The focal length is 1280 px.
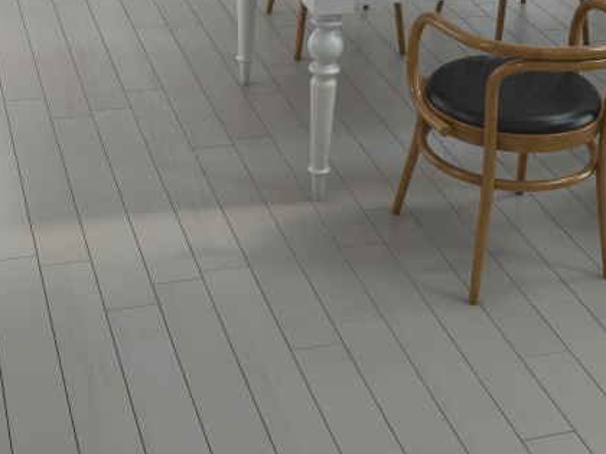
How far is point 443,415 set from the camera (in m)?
2.90

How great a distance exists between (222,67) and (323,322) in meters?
1.63

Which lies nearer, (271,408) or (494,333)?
(271,408)

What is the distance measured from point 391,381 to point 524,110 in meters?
0.75

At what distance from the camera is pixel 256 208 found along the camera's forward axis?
369 cm

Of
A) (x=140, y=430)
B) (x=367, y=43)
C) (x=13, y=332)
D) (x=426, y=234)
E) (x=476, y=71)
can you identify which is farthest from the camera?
(x=367, y=43)

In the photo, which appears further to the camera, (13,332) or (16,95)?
(16,95)

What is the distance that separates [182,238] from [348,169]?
0.64m

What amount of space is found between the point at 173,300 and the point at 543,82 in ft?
3.63

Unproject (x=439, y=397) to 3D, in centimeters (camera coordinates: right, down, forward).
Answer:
(31, 38, 296)

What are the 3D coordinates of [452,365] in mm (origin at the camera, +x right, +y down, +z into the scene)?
(354, 325, 3068)

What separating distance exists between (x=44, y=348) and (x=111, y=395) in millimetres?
249

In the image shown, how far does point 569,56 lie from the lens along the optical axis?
2.90 meters

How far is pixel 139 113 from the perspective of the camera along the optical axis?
4220 millimetres

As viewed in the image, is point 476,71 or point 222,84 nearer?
point 476,71

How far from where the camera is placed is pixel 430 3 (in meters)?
5.27

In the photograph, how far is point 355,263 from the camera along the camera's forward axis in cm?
345

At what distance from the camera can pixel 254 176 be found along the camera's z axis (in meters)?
3.86

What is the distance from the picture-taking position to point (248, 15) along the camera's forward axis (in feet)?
14.1

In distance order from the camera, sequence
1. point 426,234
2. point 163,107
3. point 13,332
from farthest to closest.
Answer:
point 163,107 → point 426,234 → point 13,332

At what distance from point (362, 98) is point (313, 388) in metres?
1.64

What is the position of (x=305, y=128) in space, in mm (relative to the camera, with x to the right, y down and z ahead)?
(7, -319, 4164)

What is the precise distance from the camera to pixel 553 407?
9.65 feet
